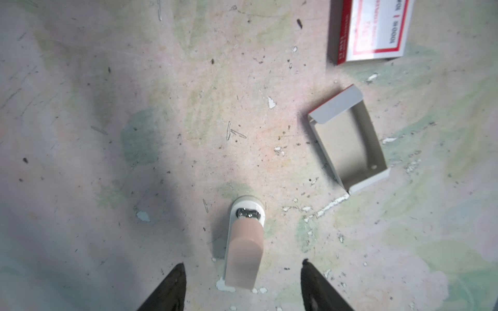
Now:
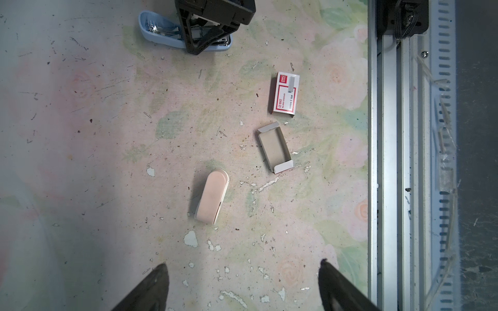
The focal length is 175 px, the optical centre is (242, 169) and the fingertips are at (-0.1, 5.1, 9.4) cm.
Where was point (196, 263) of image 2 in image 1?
[239, 306]
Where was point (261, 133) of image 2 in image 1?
[317, 123]
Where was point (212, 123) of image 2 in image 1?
[214, 118]
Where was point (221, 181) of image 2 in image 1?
[255, 240]
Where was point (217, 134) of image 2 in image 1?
[228, 137]
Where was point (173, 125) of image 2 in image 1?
[148, 139]
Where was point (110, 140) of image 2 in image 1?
[67, 183]
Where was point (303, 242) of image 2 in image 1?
[391, 272]
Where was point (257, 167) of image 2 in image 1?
[311, 181]
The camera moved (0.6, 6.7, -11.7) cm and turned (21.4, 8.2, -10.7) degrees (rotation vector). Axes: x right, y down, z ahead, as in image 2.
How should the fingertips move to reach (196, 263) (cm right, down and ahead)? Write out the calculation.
Match in image 1: (239, 306)
Lens distortion: small
With the camera's turn undone = (239, 306) rotated by (-21.4, -8.2, 10.7) degrees = (155, 465)
Shift in y = 465 - 263 = 202 px
Pixels from centre = 465 - 169 = 296 px
Depth = (focal length * move down - pixels from centre * move ahead) / shift = (175 * 6.7 - 296 * (-11.7)) / 202 = (1172.5 - (-3463.2)) / 202 = 4635.7 / 202 = 22.9 cm
Right of the camera ~ -5.9 cm
Down from the camera ~ 11.5 cm
Offset = (right, down, depth) - fingertips = (-5.9, 11.5, 22.9) - (-0.1, 5.1, 9.4) = (-5.8, 6.4, 13.5) cm
Between the fingers? no
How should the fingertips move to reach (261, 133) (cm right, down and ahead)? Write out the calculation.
Match in image 1: (317, 123)
Lens distortion: small
With the camera's turn undone = (317, 123) rotated by (-21.4, -8.2, 10.7) degrees = (289, 201)
Shift in y = 201 - 133 = 68 px
Pixels from centre = 201 - 169 = 32 px
Depth = (focal length * move down - pixels from centre * move ahead) / shift = (175 * 6.7 - 32 * (-11.7)) / 68 = (1172.5 - (-374.4)) / 68 = 1546.9 / 68 = 22.7 cm
Right of the camera ~ 2.4 cm
Down from the camera ~ -4.3 cm
Offset = (right, down, depth) - fingertips = (2.4, -4.3, 22.7) - (-0.1, 5.1, 9.4) = (2.5, -9.4, 13.3) cm
Between the fingers? no
